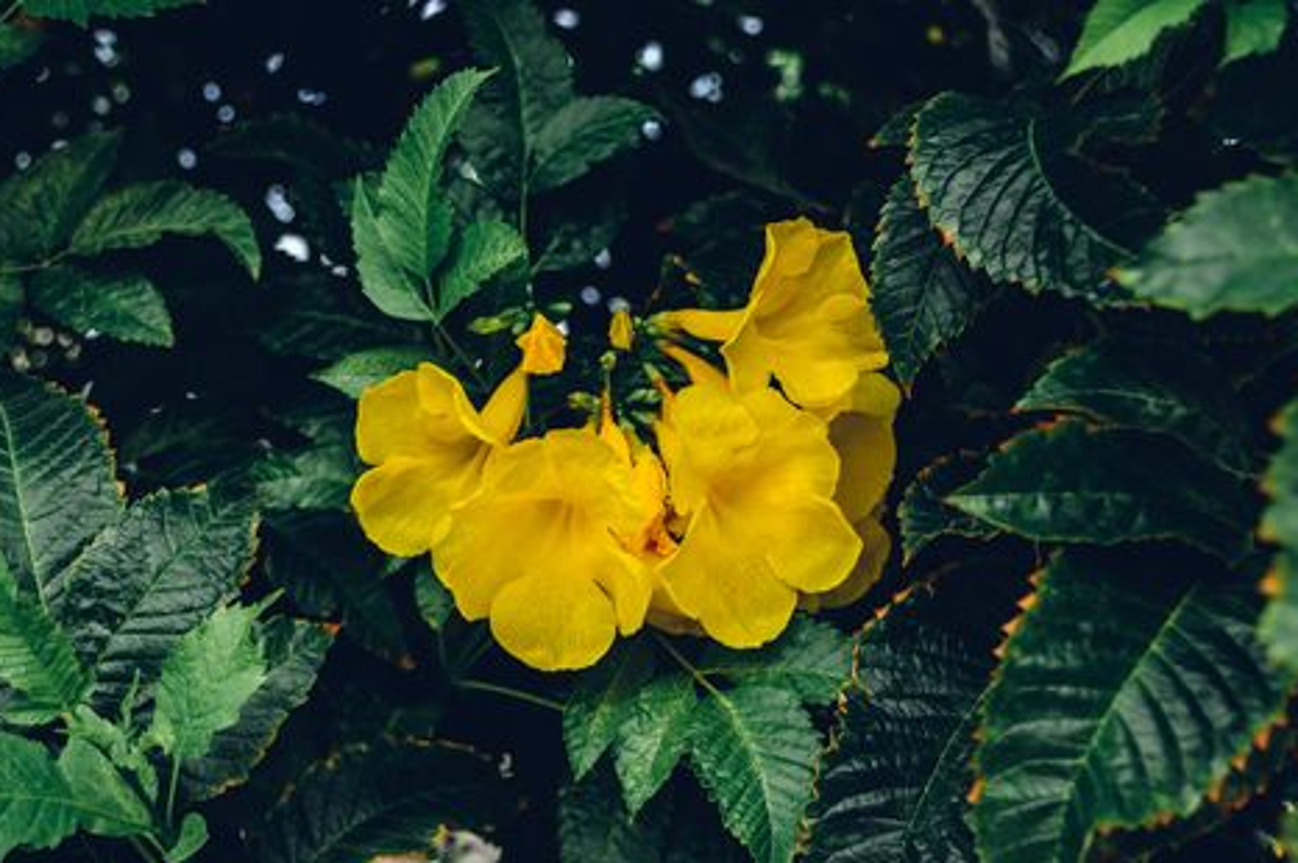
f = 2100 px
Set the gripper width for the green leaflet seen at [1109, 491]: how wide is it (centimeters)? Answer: approx. 2.1 centimeters
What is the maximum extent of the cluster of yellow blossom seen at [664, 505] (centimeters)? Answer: approx. 10.6 centimeters
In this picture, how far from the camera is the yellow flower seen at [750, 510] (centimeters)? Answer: approx. 41.9 centimeters
